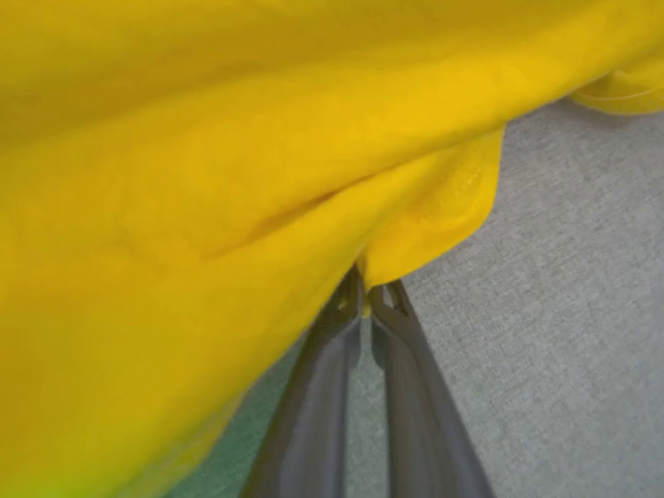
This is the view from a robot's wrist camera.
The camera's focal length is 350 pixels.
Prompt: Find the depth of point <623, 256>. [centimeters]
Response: About 12.0 cm.

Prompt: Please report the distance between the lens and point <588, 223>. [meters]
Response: About 0.120 m.

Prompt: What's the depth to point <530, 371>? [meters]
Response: About 0.113 m.

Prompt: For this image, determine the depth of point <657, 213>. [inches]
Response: About 4.7 in.

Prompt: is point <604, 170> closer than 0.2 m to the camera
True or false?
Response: True.

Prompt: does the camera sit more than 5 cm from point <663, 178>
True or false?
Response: True.

